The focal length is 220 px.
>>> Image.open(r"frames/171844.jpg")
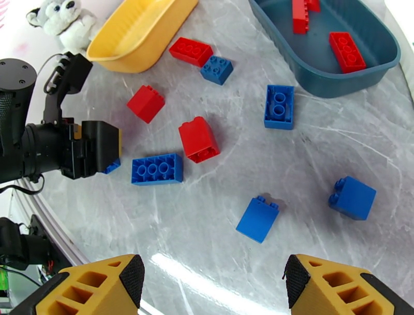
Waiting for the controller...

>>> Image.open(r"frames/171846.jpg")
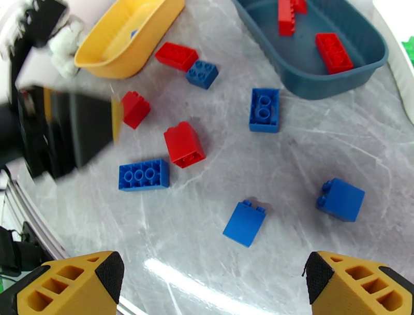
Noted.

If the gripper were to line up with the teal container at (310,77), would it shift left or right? right
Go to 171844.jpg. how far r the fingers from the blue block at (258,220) roughly 5.2 inches
